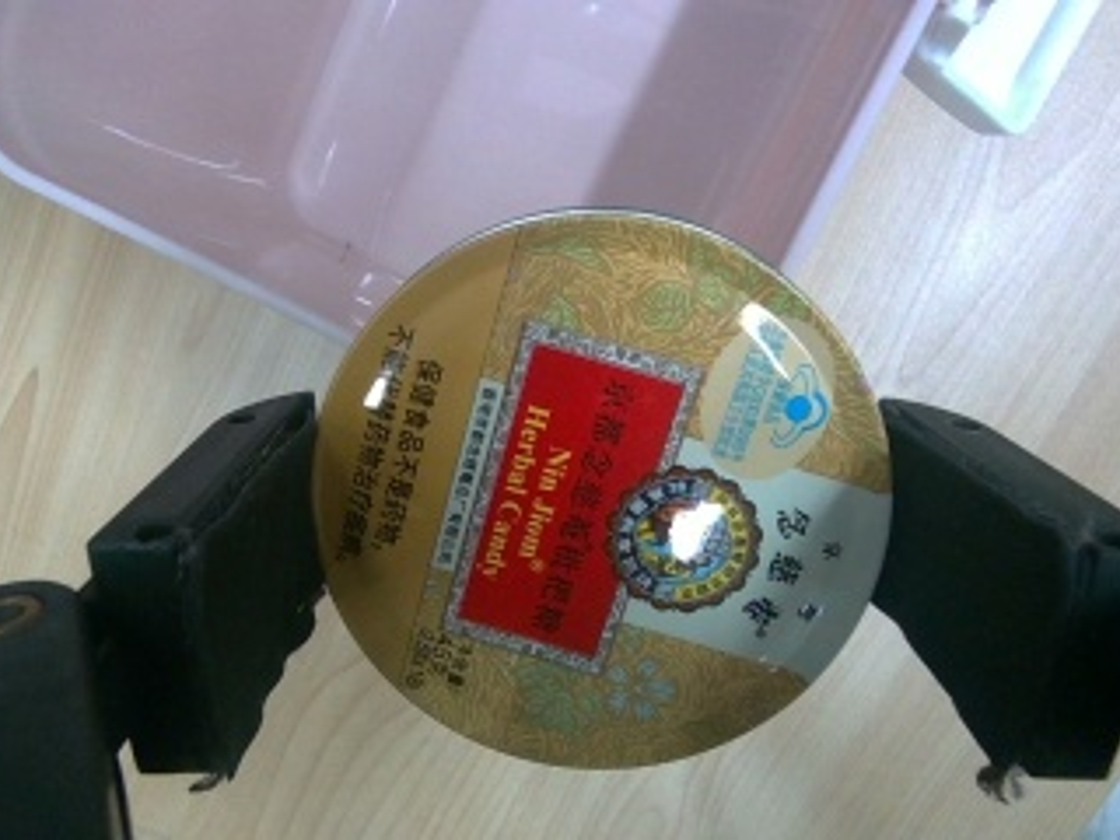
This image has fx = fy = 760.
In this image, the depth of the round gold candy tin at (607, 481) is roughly 3 inches.
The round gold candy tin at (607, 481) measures 3 inches across.
